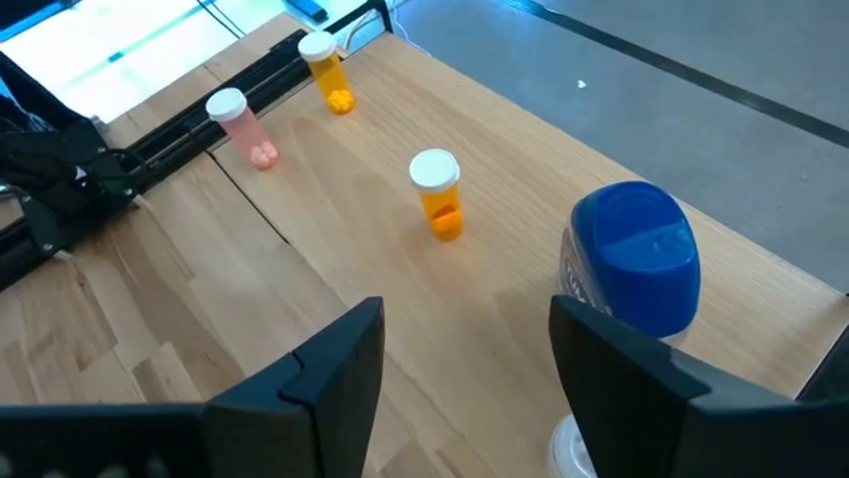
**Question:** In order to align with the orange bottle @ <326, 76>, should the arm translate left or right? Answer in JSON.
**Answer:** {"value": "left"}

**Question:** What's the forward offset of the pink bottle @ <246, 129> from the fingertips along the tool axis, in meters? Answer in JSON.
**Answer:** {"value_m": 0.218}

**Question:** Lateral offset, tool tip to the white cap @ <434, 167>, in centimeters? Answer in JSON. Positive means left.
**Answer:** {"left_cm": 1.0}

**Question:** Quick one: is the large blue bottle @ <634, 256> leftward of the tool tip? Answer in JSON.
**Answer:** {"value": false}

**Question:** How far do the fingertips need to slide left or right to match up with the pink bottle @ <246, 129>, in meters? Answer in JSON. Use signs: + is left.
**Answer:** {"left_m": 0.145}

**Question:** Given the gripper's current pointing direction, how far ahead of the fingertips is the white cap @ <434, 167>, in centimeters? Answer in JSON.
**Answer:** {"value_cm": 13.5}

